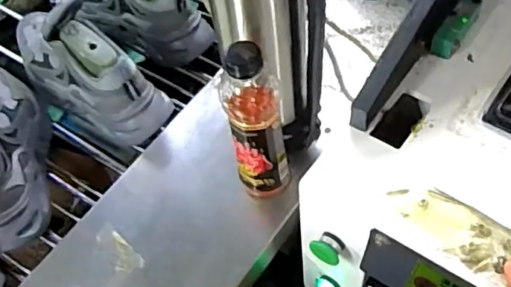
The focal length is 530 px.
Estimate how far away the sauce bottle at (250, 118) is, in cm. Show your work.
Opposite edges: (236, 41), (274, 193)
Physical size ≈ 18.9 cm
Size in the image = √((274 - 236)² + (193 - 41)²) = 157 px
Depth = focal length · physical size / size in the image = 530 · 18.9 / 157 = 63.8 cm
